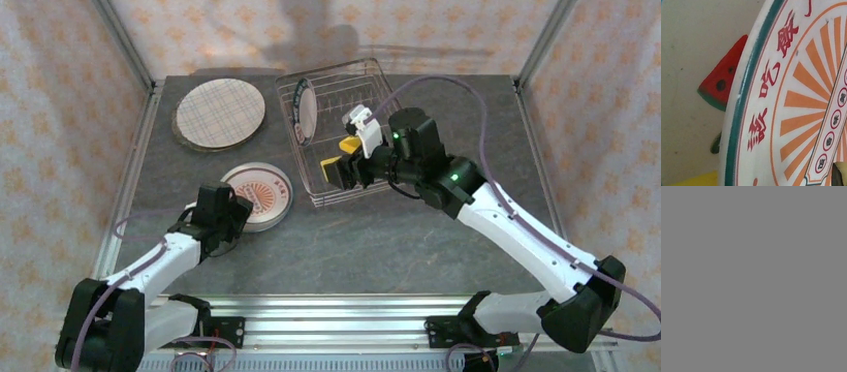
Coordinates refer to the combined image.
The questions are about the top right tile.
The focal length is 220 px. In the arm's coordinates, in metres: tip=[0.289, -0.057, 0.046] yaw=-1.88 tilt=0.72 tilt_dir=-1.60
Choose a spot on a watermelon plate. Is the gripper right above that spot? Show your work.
Watermelon plate: pixel (688, 69)
Spot straight below the gripper: (784, 170)
Offset right in the picture ≈ -0.027 m
Offset up in the picture ≈ 0.045 m
Picture right, in the arm's axes = (cos(yaw), sin(yaw)) = (cos(-1.88), sin(-1.88)) = (-0.304, -0.953)
Picture up, in the arm's axes = (-sin(yaw), cos(yaw)) = (0.953, -0.304)
Move = offset right × picture right + offset up × picture up = -0.027 × (-0.304, -0.953) + 0.045 × (0.953, -0.304) = (0.051, 0.012) m
New position = tip + move = (0.289, -0.057) + (0.051, 0.012) = (0.340, -0.045) m
Distance to move = √(0.051² + 0.012²) = 0.052 m
Lined up (within 0.02 m)? 0.052 ≥ 0.02, so no
